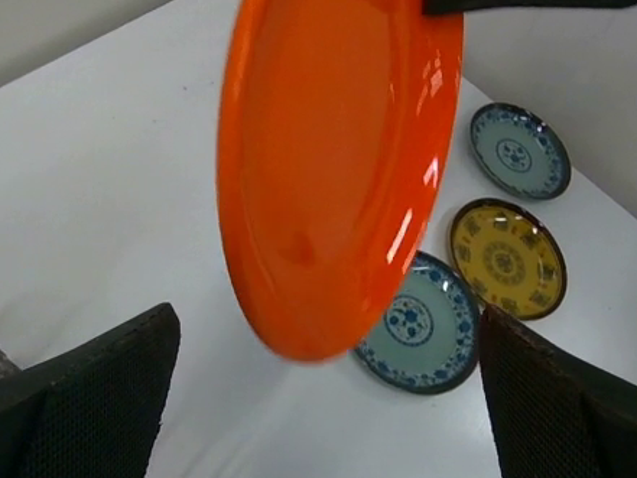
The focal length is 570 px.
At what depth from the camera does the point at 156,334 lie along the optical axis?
0.135 meters

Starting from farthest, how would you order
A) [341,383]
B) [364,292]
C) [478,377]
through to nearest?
[478,377] > [341,383] > [364,292]

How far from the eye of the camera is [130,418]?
119 millimetres

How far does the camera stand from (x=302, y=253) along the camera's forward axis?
0.602 ft

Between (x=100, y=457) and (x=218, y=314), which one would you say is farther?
(x=218, y=314)

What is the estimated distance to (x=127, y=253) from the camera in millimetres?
500

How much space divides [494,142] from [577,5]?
1.743ft

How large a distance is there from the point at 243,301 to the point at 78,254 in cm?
39.3

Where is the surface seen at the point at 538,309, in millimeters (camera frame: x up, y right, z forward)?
(-77, 239, 604)

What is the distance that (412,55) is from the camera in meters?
0.217

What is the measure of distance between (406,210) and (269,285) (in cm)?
9.3

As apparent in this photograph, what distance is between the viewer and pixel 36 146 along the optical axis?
20.53 inches

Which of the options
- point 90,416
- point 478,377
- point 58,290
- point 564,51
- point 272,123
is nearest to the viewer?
point 90,416

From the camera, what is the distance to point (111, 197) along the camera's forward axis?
521 millimetres

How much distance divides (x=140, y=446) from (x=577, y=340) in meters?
0.588

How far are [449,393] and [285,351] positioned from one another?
412 millimetres

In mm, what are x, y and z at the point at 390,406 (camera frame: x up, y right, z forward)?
(-151, 65, 505)

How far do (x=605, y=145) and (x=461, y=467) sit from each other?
48.2 centimetres

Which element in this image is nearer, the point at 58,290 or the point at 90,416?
the point at 90,416

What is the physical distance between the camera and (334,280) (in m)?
0.196

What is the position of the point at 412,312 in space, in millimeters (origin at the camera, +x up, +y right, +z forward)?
(-73, 93, 556)

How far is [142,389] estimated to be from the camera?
0.126 meters

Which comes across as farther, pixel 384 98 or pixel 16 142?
pixel 16 142
